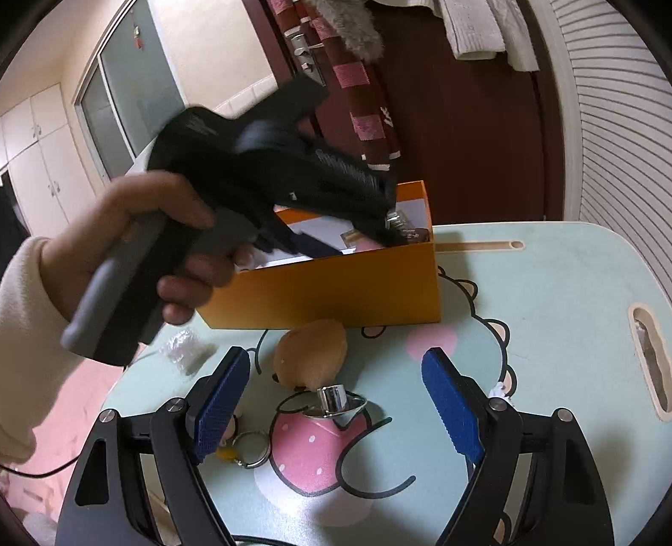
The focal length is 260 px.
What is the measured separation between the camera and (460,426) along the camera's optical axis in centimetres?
6.9

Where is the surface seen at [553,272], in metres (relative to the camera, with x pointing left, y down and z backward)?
(-0.191, -0.003, -0.173)

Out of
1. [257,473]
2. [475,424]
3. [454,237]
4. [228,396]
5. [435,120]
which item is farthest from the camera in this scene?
[435,120]

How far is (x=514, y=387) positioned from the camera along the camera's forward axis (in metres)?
0.116

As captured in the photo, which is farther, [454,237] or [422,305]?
[454,237]

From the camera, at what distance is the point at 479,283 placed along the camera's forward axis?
19.6cm

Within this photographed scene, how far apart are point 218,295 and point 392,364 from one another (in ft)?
0.518

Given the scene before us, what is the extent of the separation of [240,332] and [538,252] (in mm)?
302

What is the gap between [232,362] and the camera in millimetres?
94

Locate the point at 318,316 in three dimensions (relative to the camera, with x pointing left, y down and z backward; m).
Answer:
(0.014, 0.033, -0.202)

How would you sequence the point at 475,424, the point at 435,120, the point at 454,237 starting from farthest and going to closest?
the point at 435,120 → the point at 454,237 → the point at 475,424

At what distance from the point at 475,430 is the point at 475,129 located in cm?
73.7

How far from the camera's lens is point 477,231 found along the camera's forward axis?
0.256 m

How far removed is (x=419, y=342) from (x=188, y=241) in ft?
0.514

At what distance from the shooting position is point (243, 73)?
24.96 inches

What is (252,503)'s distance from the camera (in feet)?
0.330

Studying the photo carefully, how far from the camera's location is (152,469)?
0.119 m

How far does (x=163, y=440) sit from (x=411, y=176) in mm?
781

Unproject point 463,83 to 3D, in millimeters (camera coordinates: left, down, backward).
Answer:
(-326, -491, -487)

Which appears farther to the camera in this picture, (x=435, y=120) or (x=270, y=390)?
(x=435, y=120)

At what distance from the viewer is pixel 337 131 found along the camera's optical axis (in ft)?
2.257

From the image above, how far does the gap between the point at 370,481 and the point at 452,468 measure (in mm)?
42
